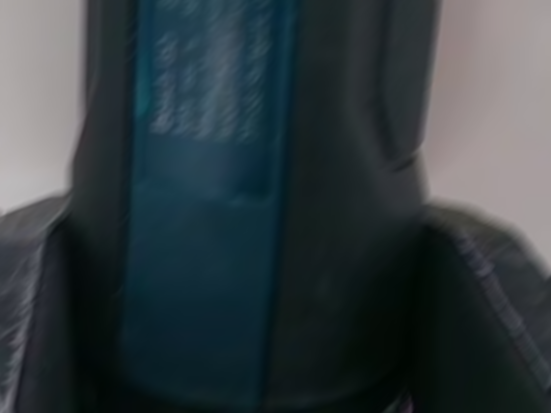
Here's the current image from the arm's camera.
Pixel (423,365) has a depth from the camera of 3 inches.
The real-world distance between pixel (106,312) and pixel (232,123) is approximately 1 inch.
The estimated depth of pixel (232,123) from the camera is 3 inches.
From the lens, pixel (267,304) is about 3 inches away.
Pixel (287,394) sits 3 inches from the camera.
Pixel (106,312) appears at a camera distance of 3 inches.
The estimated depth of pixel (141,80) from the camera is 3 inches.
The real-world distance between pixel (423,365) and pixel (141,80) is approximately 2 inches.
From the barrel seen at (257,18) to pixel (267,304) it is 1 inch.
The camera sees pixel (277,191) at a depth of 3 inches.
